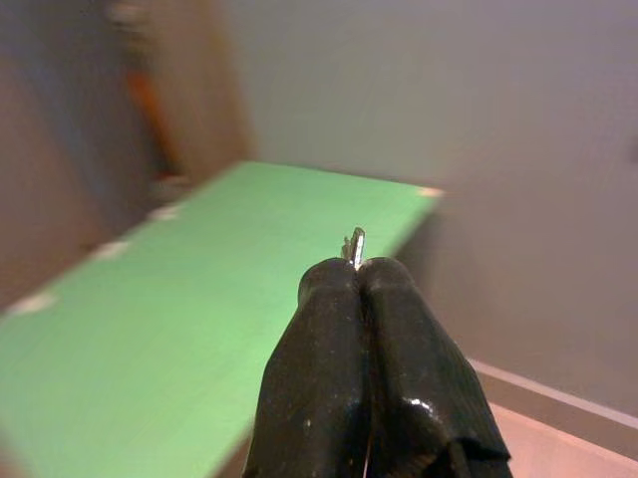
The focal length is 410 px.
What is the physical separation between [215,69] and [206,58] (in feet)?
0.098

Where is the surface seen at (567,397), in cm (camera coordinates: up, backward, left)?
(-29.6, -75.9, -46.5)

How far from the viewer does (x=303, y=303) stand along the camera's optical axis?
7.8 centimetres

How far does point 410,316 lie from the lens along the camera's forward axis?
0.066 meters

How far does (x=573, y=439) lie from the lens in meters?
0.773

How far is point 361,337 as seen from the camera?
6.6 centimetres

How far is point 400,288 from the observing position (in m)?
0.074

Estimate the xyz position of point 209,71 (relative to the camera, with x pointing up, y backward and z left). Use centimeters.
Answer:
(38.1, -90.2, 24.9)

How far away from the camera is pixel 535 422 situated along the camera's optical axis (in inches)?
31.68

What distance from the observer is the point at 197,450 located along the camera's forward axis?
34.7 cm

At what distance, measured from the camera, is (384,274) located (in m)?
0.081

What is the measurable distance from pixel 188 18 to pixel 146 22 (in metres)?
0.156

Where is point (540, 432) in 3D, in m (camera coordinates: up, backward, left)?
(-0.376, -0.789, -0.431)

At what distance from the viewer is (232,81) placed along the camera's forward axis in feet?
2.517

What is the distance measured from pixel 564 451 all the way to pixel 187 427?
738mm

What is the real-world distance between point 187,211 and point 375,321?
74.3 cm
